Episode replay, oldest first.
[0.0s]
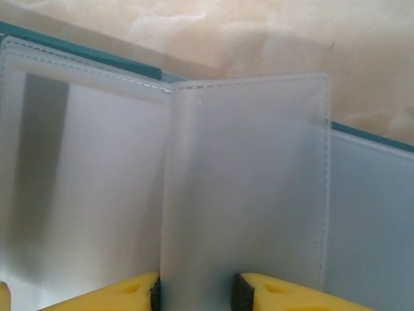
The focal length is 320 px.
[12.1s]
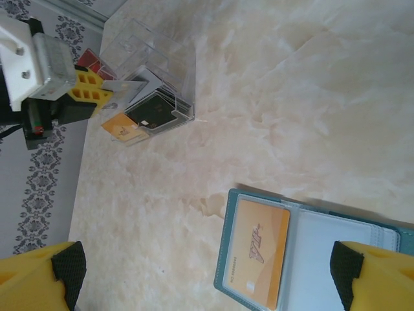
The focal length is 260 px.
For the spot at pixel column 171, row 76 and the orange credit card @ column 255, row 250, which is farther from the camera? the spot at pixel column 171, row 76
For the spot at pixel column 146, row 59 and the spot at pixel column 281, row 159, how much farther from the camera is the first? 8 cm
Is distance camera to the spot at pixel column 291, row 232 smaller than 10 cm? no
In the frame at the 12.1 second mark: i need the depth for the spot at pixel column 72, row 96 27 cm
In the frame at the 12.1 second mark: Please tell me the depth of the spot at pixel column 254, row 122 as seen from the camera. 27 cm
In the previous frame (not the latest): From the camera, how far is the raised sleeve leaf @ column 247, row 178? 8 cm
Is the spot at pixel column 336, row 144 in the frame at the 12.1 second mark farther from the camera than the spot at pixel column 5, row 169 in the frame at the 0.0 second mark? yes
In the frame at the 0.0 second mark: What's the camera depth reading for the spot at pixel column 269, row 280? 8 cm
